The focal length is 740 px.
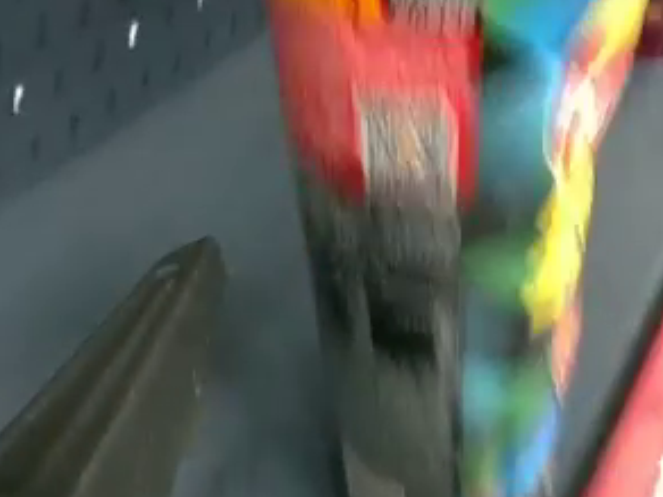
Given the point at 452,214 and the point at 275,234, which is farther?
the point at 275,234

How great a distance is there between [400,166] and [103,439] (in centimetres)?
6.3

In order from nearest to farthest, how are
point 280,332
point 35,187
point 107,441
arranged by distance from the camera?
point 107,441 → point 280,332 → point 35,187

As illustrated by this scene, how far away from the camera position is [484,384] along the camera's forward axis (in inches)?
6.18

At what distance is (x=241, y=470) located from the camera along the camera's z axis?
0.247 m

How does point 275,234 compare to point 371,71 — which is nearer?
point 371,71

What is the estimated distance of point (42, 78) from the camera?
365mm

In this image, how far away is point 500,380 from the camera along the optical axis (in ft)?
0.514

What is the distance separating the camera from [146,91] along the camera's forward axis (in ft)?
1.347

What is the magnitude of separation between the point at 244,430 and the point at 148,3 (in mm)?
240

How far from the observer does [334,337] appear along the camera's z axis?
169 millimetres

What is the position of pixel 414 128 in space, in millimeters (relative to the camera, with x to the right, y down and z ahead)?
(14, -19, 119)

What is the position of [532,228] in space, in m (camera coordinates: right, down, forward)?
(0.037, -0.004, 0.131)

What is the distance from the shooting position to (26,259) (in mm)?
345

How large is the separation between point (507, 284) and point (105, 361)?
0.074 meters

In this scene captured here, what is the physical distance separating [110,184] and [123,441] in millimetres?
305

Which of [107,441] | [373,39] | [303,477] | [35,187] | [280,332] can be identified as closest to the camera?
[107,441]

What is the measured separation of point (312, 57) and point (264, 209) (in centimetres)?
23.5

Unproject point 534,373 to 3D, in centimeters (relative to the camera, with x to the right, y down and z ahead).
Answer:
(4.6, 2.8, 16.0)

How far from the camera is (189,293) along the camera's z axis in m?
0.116

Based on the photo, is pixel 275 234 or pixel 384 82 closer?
pixel 384 82

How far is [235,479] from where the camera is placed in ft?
0.804
